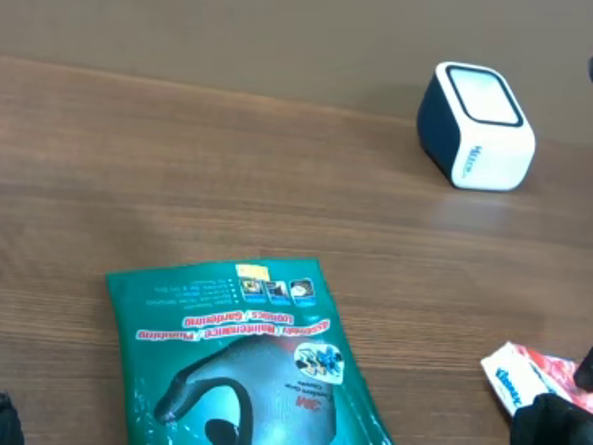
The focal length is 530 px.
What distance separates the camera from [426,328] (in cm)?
36.1

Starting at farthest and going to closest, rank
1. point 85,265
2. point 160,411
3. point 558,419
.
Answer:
point 85,265, point 160,411, point 558,419

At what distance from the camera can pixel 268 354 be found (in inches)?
11.39

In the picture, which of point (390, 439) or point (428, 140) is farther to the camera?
point (428, 140)

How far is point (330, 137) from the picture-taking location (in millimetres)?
569

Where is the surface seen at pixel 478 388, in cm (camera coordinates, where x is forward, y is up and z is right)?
(32.8, -10.4, 11.3)

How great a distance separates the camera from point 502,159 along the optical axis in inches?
20.77

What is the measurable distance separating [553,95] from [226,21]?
41.2 centimetres

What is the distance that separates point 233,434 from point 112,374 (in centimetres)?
7.8

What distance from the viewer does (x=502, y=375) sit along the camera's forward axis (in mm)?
317

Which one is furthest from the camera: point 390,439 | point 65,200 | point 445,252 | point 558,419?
point 445,252

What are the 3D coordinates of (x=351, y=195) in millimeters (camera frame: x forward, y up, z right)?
(481, 24, 50)

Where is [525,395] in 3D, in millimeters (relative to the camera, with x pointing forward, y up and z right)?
(303, -99, 131)

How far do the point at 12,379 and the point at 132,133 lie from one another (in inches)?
10.83

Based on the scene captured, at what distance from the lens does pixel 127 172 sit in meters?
0.430

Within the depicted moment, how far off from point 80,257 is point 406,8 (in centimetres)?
43.7

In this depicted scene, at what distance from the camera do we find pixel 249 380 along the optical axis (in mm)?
271

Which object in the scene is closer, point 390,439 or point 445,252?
point 390,439

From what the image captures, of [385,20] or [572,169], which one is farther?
[572,169]

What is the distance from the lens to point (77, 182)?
0.404m

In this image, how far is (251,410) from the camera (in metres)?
0.257

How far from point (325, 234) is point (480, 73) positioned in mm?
283

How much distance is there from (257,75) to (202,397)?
43.0 cm
